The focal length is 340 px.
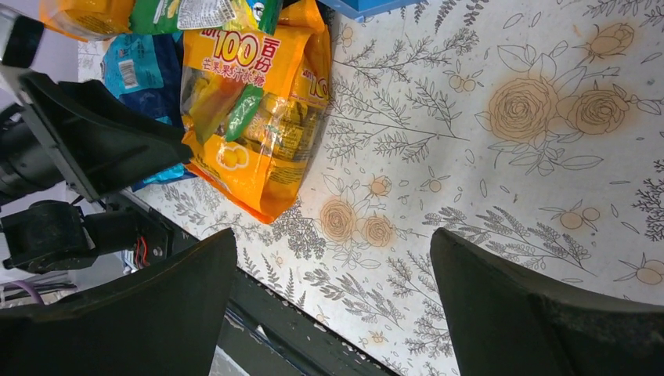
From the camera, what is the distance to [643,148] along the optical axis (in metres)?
0.188

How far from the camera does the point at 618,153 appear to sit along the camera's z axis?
194mm

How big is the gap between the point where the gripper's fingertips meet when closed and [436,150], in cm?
14.0

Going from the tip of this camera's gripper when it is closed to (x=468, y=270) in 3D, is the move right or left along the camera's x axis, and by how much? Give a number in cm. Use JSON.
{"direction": "right", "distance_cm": 4.3}

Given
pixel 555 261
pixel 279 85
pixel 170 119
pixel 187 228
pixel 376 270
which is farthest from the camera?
pixel 187 228

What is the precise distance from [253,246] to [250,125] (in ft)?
0.508

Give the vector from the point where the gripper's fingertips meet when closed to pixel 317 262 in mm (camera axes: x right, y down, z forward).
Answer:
(-17, 50, 183)

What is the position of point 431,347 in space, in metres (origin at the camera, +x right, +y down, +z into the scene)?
(0.078, 0.126, 0.272)

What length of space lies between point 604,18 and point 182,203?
46.4 centimetres

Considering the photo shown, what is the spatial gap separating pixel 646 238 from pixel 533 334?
0.181 m

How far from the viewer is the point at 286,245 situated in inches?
13.92

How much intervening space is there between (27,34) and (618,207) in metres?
0.439

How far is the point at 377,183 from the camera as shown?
0.286 m

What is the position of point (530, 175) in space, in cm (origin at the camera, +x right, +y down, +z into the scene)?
(12.8, -1.1, 22.1)

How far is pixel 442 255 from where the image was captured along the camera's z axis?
13.1cm

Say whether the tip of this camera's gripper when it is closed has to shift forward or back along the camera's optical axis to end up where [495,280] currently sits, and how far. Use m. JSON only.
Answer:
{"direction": "back", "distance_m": 0.062}

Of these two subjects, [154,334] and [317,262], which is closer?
[154,334]

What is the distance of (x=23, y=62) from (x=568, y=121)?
0.408 m

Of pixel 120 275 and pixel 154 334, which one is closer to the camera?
pixel 154 334

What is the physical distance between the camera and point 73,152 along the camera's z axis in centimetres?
24.9

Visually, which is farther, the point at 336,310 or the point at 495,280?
the point at 336,310

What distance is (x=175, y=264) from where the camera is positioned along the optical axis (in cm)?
9.8

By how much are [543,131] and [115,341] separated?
0.787 ft

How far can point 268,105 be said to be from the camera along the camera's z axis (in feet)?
0.909

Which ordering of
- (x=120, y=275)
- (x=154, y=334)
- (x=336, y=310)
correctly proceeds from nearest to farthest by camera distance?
(x=154, y=334), (x=336, y=310), (x=120, y=275)

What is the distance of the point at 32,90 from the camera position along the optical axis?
0.753ft

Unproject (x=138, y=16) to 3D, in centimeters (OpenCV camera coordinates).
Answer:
(-18.1, -16.1, 30.9)
